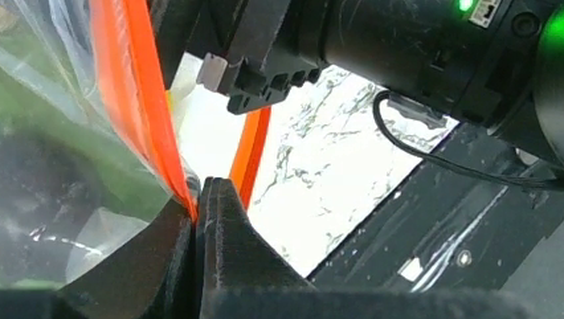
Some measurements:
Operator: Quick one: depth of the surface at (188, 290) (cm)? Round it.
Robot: Roughly 8 cm.
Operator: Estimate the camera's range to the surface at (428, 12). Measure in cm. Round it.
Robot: Depth: 14 cm.
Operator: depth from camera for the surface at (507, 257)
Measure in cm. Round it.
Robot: Maybe 44 cm.
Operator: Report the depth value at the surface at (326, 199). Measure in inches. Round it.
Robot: Roughly 14 in from the viewpoint.
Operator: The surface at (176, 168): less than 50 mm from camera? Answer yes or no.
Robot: no
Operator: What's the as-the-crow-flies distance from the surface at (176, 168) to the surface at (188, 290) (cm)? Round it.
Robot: roughly 5 cm
